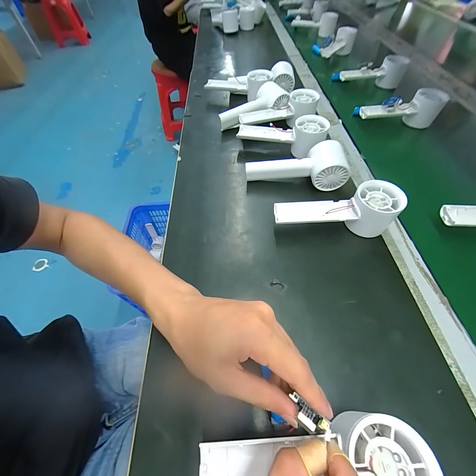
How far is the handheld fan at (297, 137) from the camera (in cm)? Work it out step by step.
Endpoints: (237, 137), (330, 123)
Real span ≈ 17.3 cm
Span in pixels = sqrt((330 - 237)^2 + (137 - 123)^2) = 94 px
Focal length ≈ 220 px
Depth = focal length * real span / span in pixels = 220 * 17.3 / 94 = 40.5 cm
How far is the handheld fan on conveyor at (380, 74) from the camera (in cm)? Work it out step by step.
Endpoints: (333, 74), (398, 84)
Real span ≈ 17.4 cm
Span in pixels = sqrt((398 - 333)^2 + (84 - 74)^2) = 66 px
Depth = focal length * real span / span in pixels = 220 * 17.4 / 66 = 58.0 cm
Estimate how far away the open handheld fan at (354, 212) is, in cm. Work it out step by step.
Endpoints: (275, 223), (403, 191)
Real span ≈ 18.1 cm
Span in pixels = sqrt((403 - 275)^2 + (223 - 191)^2) = 132 px
Depth = focal length * real span / span in pixels = 220 * 18.1 / 132 = 30.2 cm
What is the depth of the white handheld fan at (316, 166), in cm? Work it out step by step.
Endpoints: (246, 180), (344, 152)
Real span ≈ 16.7 cm
Span in pixels = sqrt((344 - 246)^2 + (180 - 152)^2) = 102 px
Depth = focal length * real span / span in pixels = 220 * 16.7 / 102 = 36.0 cm
